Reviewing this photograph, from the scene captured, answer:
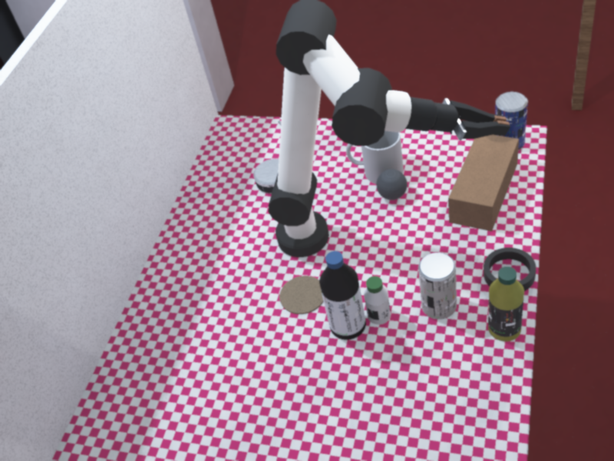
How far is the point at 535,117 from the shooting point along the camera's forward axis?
9.911 ft

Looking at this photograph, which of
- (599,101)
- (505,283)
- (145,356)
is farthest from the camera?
(599,101)

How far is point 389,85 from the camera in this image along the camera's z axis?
1.23m

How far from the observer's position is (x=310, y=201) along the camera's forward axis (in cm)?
151.6

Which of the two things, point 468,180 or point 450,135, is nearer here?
point 468,180

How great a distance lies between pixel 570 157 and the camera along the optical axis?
284.5cm

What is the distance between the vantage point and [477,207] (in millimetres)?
1534

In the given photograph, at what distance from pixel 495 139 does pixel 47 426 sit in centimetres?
105.2

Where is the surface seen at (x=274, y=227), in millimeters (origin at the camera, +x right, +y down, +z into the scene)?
(-71, -6, 1674)

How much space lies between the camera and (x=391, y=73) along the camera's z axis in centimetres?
335.8

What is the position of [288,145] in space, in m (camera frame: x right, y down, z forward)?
(-0.034, -0.154, 1.403)

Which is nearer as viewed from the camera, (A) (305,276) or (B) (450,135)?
(A) (305,276)

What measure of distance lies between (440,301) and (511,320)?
5.15 inches

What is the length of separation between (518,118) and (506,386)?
23.71 inches

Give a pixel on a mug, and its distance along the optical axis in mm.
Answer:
(380, 157), 1650 mm

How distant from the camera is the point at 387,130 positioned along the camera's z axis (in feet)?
4.05

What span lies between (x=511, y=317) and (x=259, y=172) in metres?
0.68

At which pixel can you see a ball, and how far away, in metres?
(391, 184), 1.626 metres

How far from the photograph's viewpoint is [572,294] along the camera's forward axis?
2441 mm
